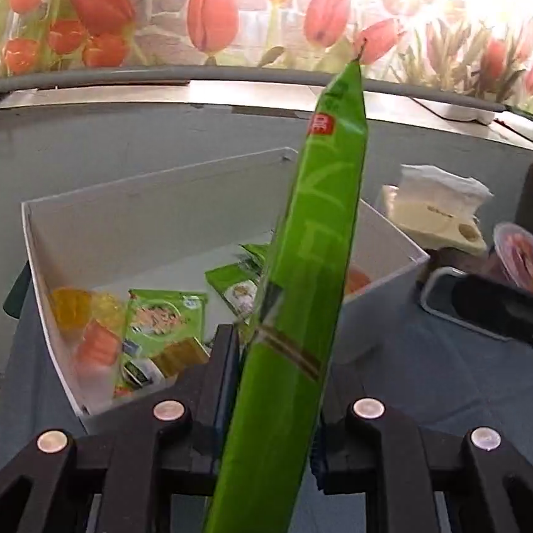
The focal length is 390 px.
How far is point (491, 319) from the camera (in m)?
0.117
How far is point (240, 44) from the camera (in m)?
0.426
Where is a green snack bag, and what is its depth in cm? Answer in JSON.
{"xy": [300, 293], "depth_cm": 6.6}
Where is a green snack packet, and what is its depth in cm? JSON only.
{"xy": [234, 282], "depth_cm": 39.2}
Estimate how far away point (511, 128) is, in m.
0.707
